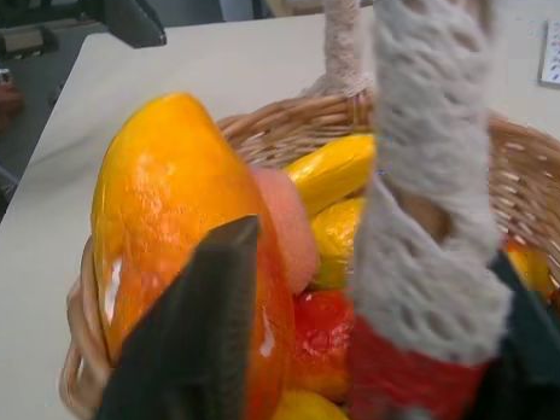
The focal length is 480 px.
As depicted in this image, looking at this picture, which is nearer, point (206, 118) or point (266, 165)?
point (206, 118)

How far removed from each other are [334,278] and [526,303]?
158mm

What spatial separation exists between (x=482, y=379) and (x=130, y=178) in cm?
10.2

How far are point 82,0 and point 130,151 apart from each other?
158 millimetres

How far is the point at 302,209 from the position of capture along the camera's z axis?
0.611ft

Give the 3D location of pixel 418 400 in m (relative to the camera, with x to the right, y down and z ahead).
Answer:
(0.018, 0.024, 0.060)

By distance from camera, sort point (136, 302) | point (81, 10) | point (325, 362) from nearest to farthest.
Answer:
point (136, 302) < point (325, 362) < point (81, 10)

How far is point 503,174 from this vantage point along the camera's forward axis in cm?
22.3

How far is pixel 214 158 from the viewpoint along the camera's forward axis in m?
0.13

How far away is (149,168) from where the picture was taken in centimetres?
13.2

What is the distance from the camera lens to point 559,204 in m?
0.20

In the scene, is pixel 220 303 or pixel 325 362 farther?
pixel 325 362

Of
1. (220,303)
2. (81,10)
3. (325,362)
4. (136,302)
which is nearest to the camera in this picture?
(220,303)

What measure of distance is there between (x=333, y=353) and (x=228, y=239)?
111 mm

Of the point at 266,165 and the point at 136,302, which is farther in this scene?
the point at 266,165

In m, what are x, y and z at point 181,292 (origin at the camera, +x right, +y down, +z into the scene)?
(-0.015, 0.012, 0.072)

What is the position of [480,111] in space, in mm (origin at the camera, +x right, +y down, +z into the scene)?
(24, -12, 56)

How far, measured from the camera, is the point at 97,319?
132 mm

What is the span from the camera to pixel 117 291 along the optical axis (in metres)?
0.13

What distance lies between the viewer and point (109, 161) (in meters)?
0.14

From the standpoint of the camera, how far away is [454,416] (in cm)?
6.2

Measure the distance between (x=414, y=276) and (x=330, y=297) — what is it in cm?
14.4
